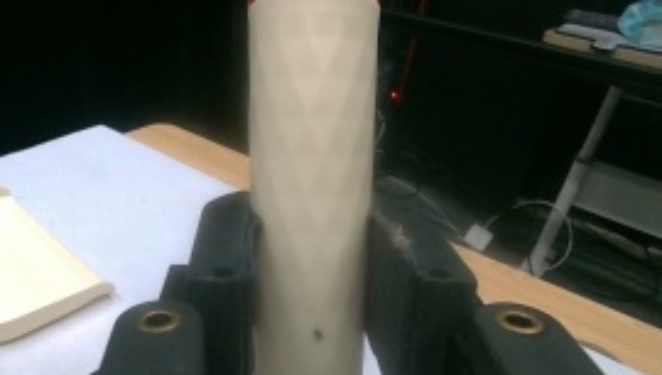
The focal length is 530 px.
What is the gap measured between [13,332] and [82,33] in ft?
3.182

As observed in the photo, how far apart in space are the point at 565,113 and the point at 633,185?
268 millimetres

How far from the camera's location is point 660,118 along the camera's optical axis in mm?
1498

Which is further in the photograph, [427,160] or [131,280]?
[427,160]

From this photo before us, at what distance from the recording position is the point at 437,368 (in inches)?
3.15

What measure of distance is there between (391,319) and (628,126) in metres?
1.657

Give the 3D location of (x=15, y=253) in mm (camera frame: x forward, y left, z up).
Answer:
(377, 240, -50)

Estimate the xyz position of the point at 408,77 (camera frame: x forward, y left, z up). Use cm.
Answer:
(194.1, -26.1, 38.2)

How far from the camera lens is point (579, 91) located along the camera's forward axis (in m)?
1.592

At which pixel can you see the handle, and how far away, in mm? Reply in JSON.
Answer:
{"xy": [310, 175], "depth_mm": 92}

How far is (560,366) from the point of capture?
6.6 cm

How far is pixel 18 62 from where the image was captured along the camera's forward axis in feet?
3.264

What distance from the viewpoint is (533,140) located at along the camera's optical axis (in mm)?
1719

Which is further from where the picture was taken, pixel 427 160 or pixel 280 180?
pixel 427 160

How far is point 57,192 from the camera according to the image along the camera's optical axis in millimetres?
465

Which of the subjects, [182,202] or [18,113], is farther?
[18,113]

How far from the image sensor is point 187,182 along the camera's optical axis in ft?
1.709

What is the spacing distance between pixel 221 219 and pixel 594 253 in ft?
6.459
